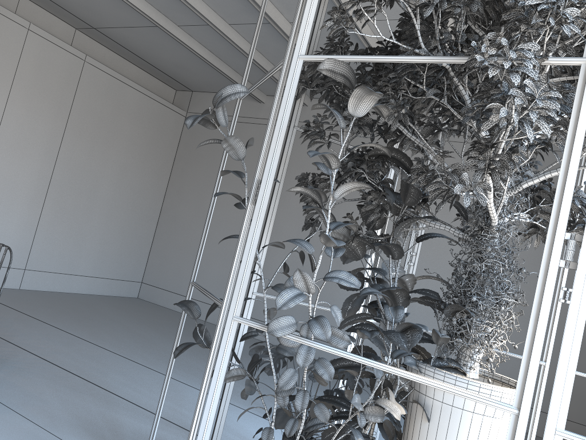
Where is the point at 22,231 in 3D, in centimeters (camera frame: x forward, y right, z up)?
(777, -415, -18)

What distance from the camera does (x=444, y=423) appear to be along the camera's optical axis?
2.28 m

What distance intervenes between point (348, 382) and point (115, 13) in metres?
6.72

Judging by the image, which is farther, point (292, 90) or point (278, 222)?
point (278, 222)

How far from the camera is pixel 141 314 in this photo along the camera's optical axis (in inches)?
326

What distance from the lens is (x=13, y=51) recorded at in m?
7.21

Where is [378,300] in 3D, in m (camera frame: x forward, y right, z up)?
(2.78, 0.47, -0.44)

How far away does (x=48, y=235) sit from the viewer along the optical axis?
8167 millimetres

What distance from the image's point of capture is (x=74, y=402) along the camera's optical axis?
382cm

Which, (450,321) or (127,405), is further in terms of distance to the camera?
(127,405)

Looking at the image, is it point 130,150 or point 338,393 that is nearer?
point 338,393

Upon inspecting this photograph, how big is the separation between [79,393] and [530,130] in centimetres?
381

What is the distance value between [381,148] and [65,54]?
754 cm

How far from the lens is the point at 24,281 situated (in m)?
7.95

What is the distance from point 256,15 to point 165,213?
493 cm

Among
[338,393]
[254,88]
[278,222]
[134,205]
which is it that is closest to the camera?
[254,88]

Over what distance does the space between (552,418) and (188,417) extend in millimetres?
3237

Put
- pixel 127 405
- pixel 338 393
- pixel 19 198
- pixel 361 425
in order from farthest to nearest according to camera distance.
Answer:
pixel 19 198
pixel 127 405
pixel 338 393
pixel 361 425

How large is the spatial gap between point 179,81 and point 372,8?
212 inches

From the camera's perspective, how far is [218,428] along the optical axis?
3129mm

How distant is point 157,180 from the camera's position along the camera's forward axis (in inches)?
393

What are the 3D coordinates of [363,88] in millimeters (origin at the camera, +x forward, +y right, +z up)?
(1713, 237, 443)

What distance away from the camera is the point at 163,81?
10.2m
